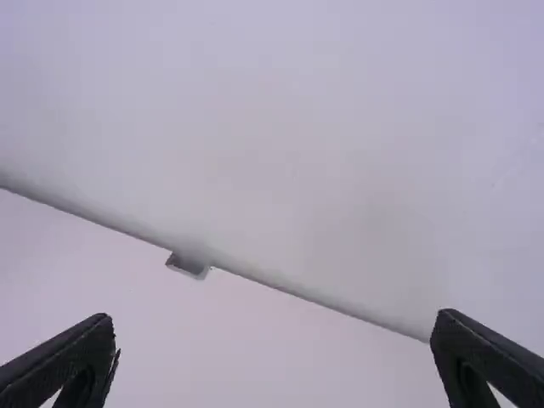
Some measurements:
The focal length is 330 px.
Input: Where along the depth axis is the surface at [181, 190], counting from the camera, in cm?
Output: 48.5 centimeters
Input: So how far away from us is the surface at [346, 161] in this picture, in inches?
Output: 15.2 inches
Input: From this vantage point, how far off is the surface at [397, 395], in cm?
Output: 43.9 centimeters
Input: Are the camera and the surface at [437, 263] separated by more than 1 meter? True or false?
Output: false
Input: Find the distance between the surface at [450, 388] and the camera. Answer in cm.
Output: 8.6 centimeters
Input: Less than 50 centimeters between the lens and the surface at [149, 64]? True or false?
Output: true
